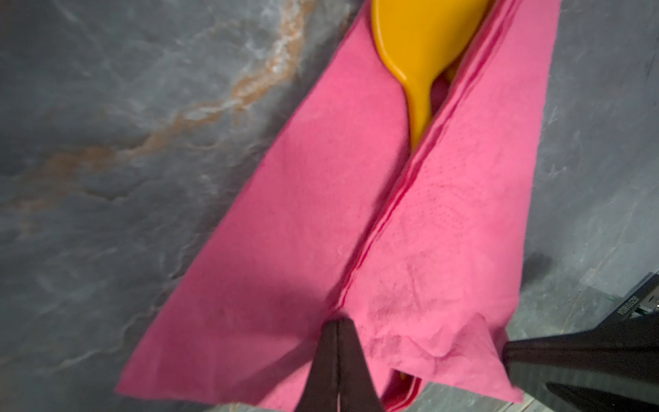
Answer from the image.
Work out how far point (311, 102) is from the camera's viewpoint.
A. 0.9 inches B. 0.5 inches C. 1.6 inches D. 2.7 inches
D. 2.7 inches
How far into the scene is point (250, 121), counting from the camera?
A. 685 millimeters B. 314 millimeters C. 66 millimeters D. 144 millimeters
C. 66 millimeters
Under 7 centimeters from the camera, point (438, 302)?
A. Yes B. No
B. No
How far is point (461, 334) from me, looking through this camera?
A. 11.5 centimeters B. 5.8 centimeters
A. 11.5 centimeters
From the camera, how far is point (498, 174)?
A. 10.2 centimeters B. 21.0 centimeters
A. 10.2 centimeters
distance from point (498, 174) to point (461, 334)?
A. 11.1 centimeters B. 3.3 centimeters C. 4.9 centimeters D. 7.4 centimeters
D. 7.4 centimeters
